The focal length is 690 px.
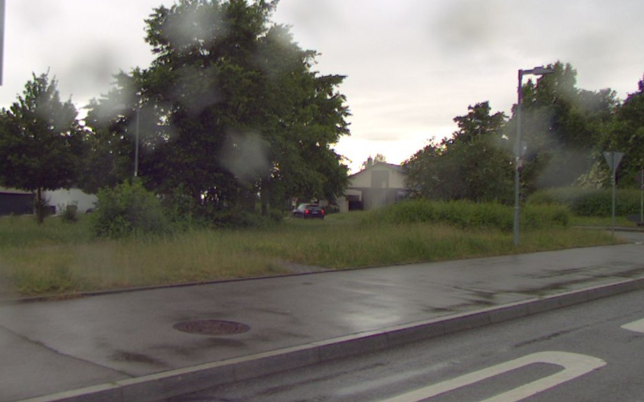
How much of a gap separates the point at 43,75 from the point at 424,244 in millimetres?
22980

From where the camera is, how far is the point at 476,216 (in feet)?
69.8

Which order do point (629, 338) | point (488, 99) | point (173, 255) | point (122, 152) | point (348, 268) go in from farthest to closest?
point (488, 99), point (122, 152), point (348, 268), point (173, 255), point (629, 338)

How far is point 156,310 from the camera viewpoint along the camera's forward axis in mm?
7463

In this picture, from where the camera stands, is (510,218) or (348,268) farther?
(510,218)

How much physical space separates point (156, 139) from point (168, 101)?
133 cm

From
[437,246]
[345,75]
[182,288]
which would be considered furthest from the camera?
[345,75]

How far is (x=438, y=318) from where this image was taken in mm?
8028

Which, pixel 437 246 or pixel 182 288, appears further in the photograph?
pixel 437 246

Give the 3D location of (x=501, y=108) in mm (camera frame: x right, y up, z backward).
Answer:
(15546, 7947, -66528)

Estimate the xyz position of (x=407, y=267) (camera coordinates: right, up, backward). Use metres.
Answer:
(1.50, -1.18, -13.35)

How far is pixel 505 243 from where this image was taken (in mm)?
18092

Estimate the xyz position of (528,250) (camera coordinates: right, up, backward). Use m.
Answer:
(4.96, -1.20, -18.63)

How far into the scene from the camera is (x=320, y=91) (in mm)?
31638

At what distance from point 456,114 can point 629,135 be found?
20.7 m

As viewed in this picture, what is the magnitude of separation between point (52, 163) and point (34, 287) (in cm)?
2355

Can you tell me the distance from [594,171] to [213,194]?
1287 inches

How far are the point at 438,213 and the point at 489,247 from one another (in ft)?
13.5

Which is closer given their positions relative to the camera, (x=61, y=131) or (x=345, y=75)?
(x=61, y=131)

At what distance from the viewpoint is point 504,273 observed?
510 inches

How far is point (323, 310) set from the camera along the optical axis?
8.21 m

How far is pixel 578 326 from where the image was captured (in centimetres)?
909

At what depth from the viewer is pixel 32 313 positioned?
6916 millimetres
